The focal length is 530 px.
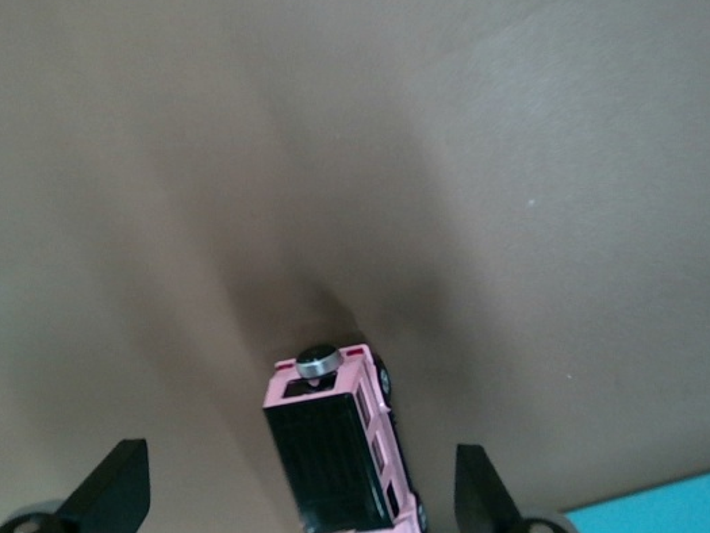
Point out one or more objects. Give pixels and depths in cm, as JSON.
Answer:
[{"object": "jeep", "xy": [299, 468], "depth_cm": 21.5}]

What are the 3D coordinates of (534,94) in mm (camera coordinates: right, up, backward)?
(75, 72, -220)

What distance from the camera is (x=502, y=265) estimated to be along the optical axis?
9.39 inches

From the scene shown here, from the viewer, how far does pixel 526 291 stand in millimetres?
239

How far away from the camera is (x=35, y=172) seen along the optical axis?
0.858 ft

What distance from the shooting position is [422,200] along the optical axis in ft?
0.778

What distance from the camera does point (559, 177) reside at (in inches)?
8.91

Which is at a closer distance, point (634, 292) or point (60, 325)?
point (634, 292)

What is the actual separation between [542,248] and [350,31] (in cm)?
12.7

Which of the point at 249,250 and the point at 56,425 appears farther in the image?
the point at 56,425

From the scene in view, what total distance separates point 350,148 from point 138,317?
142 millimetres

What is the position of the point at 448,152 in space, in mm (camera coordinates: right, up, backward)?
(41, 50, -231)

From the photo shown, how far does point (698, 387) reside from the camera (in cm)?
23.8

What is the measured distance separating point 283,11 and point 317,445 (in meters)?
0.186

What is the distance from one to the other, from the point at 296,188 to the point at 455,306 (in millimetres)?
92

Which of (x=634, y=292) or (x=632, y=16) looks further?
(x=634, y=292)

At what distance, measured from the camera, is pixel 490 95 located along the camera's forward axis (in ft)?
0.731

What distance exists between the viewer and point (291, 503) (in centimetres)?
28.3
